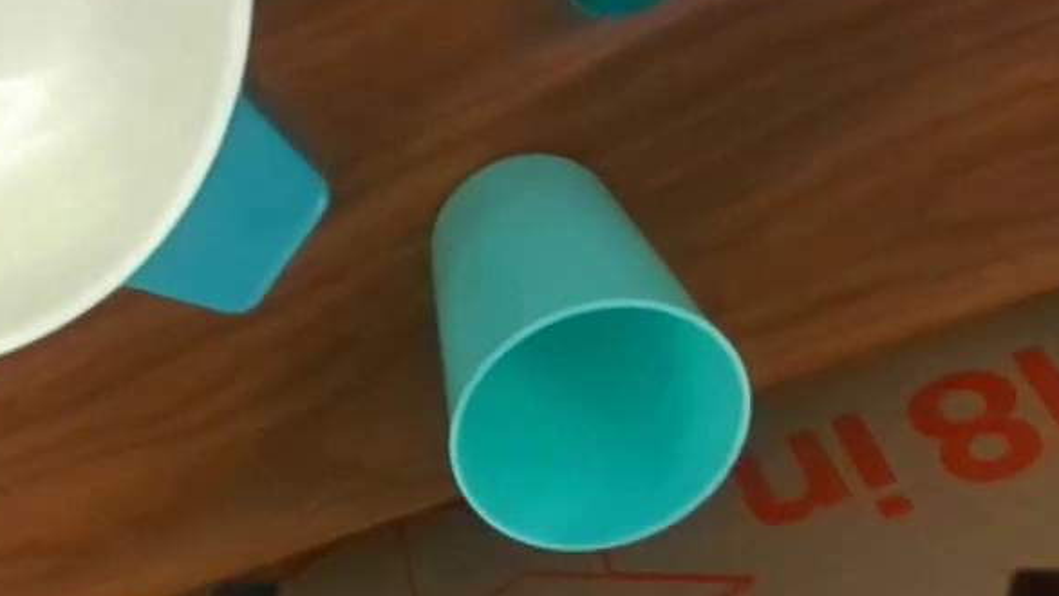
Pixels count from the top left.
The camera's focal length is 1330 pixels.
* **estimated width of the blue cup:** 1.8 inches
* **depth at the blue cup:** 9.4 inches
